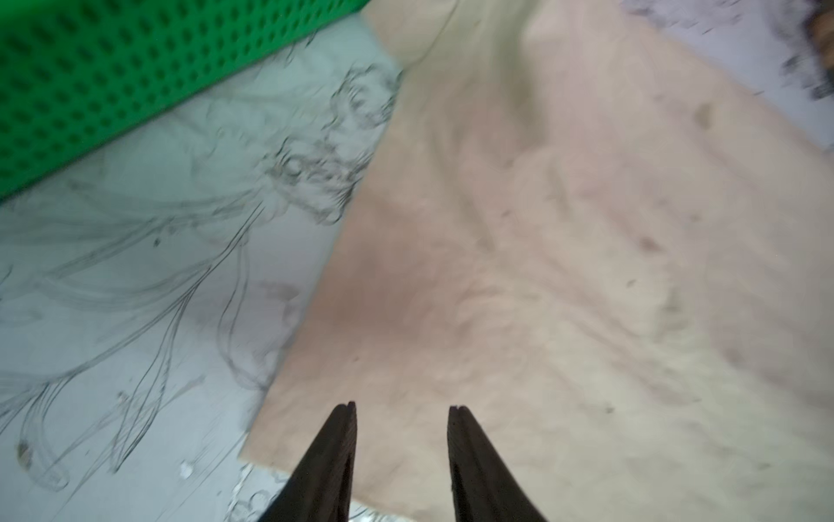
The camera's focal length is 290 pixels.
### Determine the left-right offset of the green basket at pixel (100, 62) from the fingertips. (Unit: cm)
left by 11.9 cm

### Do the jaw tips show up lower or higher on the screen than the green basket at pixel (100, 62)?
lower

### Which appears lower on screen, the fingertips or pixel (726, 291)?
the fingertips

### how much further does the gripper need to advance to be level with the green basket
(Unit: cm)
7.2 cm

